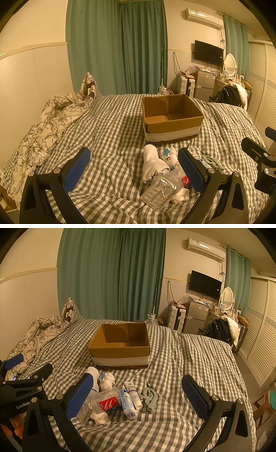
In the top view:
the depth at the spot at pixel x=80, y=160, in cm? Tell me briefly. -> Maybe 8.2 cm.
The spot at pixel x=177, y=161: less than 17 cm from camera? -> No
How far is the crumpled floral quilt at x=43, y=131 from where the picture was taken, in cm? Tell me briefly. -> Estimated at 38.2 cm.
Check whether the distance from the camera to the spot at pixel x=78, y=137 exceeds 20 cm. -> Yes
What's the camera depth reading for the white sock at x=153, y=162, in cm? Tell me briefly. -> Maybe 27.0 cm.
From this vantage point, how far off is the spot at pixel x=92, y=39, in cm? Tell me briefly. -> Close to 89.7 cm.
